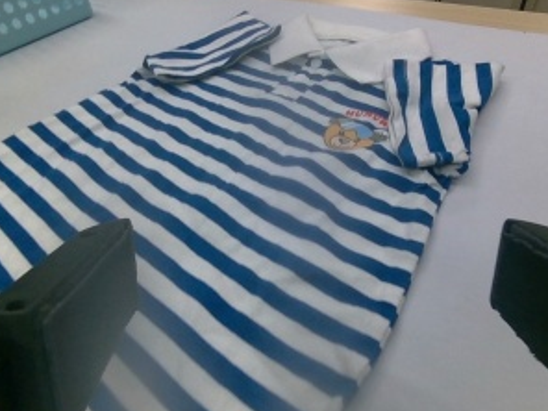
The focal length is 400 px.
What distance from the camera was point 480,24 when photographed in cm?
39.6

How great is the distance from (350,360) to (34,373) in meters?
0.114

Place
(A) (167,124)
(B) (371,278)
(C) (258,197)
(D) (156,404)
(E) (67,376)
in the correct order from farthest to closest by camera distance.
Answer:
(A) (167,124), (C) (258,197), (B) (371,278), (D) (156,404), (E) (67,376)

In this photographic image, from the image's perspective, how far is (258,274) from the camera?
7.20 inches

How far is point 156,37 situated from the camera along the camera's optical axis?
40.6 cm

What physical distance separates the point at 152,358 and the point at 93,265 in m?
0.098

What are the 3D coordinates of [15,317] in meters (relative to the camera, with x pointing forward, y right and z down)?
(0.059, -0.038, 0.017)

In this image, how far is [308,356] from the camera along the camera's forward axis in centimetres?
15.2

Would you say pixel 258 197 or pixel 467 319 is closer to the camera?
pixel 467 319

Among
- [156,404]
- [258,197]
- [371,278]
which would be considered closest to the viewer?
[156,404]

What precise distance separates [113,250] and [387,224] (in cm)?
14.0

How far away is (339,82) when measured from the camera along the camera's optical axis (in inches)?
11.58

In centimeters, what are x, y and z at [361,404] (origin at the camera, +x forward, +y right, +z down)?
(13.8, 3.0, 6.9)

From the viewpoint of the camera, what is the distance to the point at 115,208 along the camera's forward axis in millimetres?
226

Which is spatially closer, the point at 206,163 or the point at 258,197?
the point at 258,197

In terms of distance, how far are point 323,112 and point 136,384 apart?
7.73 inches

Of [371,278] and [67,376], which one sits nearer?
[67,376]

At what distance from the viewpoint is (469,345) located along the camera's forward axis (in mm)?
148

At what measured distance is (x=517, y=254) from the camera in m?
0.086

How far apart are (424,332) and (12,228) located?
0.219 m

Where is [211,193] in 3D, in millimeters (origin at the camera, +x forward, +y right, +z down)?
(225, -34, -7)

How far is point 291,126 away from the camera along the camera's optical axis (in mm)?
262
